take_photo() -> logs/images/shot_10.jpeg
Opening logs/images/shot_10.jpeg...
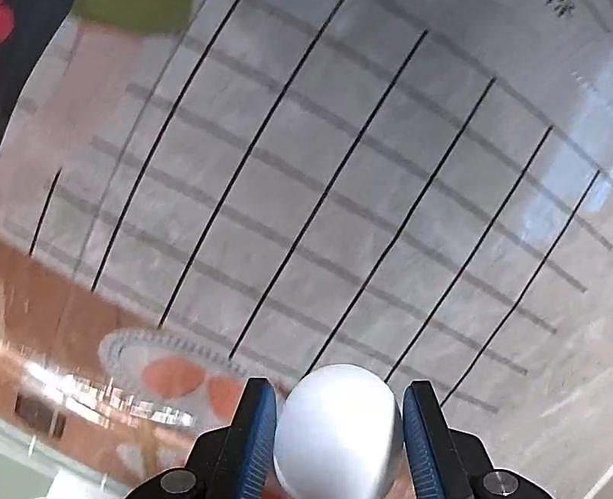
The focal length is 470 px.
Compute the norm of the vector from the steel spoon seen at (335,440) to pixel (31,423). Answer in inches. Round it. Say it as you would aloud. nine inches
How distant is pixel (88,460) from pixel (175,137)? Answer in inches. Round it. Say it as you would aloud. eight inches
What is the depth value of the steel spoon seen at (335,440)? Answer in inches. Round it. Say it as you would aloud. four inches
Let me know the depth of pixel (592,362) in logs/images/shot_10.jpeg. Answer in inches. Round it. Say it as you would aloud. ten inches
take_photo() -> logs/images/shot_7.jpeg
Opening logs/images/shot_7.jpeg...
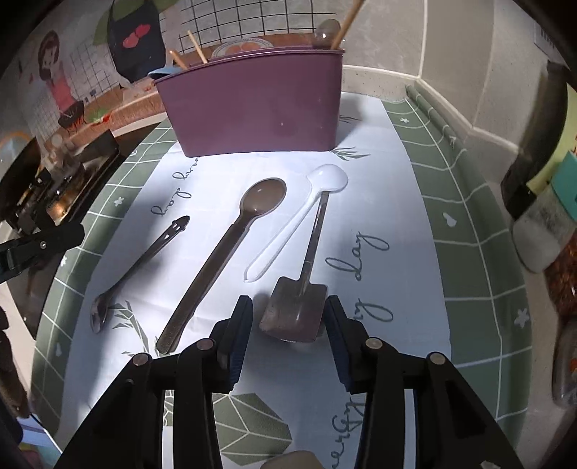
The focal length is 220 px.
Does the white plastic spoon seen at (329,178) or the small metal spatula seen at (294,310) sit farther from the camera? the white plastic spoon
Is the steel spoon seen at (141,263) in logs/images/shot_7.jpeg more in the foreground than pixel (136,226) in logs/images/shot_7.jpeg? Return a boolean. true
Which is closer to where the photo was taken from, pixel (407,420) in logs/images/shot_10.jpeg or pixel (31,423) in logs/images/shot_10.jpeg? pixel (407,420) in logs/images/shot_10.jpeg
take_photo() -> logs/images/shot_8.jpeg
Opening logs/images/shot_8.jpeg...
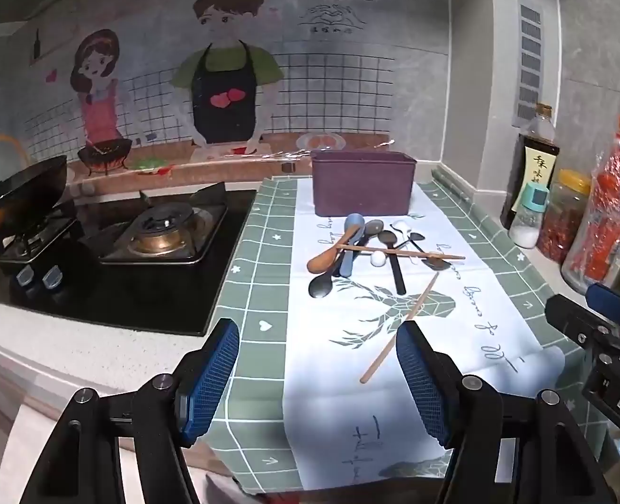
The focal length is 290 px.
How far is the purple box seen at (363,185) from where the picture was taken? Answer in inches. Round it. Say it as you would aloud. twenty inches
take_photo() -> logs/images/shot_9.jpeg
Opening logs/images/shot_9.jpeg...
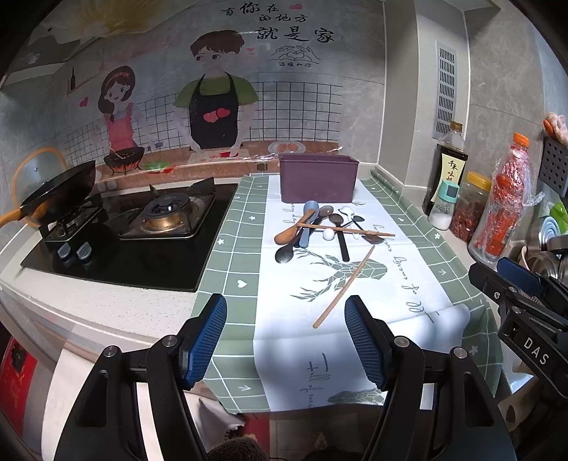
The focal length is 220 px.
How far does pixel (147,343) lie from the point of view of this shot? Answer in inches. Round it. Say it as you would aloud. eight inches
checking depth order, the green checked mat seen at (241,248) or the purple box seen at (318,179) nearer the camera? the green checked mat
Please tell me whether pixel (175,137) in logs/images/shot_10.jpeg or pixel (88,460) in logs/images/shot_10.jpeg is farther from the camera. pixel (88,460) in logs/images/shot_10.jpeg
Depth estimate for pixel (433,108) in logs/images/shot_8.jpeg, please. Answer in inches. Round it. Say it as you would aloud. twenty-four inches
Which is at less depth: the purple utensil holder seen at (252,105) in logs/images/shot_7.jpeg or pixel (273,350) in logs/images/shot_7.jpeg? pixel (273,350) in logs/images/shot_7.jpeg
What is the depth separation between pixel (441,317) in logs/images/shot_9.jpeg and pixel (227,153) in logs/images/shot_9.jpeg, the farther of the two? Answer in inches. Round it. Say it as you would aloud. seventeen inches
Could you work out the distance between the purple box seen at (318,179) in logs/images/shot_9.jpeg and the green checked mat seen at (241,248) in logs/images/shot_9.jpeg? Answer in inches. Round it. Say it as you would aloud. ten inches
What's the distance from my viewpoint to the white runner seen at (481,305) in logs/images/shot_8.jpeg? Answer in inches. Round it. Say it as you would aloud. thirteen inches
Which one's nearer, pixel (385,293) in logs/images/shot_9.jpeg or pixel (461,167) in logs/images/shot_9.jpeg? pixel (385,293) in logs/images/shot_9.jpeg
